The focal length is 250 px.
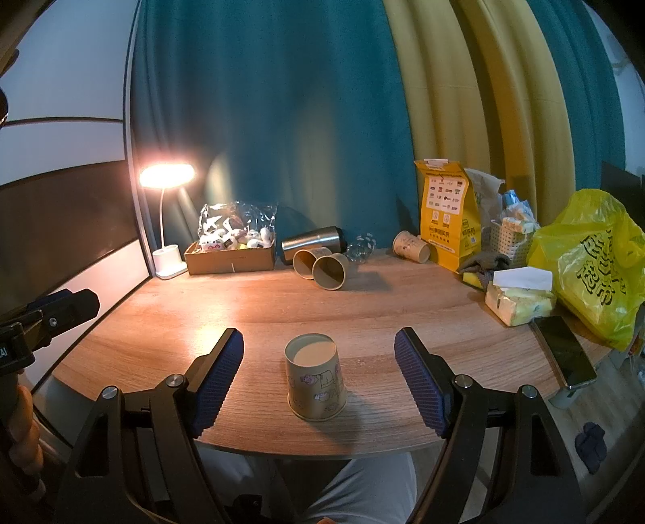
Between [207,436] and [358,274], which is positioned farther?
[358,274]

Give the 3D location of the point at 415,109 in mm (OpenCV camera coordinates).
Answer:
(279, -445, 574)

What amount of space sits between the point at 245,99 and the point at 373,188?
448 mm

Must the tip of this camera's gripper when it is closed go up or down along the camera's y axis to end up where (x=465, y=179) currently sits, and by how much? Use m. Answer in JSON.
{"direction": "up", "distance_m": 0.220}

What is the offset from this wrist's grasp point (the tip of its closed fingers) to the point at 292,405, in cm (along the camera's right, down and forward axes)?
(-3.0, 12.5, 12.0)

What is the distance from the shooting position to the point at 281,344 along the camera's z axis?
369 millimetres

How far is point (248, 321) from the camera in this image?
1.406ft

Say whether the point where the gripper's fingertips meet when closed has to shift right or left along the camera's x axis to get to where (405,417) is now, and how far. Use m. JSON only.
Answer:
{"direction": "right", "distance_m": 0.096}

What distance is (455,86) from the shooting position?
49.1 cm

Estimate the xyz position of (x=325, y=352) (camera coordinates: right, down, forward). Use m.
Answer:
(0.007, 0.087, 0.234)

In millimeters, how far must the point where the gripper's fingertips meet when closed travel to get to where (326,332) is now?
271

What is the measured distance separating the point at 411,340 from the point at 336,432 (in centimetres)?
19.4

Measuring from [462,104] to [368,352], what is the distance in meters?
0.706

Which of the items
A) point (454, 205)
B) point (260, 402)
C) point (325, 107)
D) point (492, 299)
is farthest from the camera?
point (325, 107)

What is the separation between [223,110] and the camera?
56.3 cm

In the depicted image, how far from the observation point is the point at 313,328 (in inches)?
15.82

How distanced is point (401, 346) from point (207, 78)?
31.09 inches

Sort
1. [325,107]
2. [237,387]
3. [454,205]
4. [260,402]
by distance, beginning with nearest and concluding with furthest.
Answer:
[260,402]
[237,387]
[454,205]
[325,107]

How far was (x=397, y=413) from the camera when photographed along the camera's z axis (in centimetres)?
23.3

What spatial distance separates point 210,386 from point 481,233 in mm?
633

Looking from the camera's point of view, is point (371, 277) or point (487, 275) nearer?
point (487, 275)

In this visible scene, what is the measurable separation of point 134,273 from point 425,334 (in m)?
0.732

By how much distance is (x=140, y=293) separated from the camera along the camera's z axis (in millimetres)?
546

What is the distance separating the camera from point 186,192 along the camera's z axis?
632 mm

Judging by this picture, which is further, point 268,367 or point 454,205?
point 454,205

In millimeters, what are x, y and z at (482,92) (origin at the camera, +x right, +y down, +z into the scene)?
(500, -524, 495)

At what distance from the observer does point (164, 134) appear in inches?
21.33
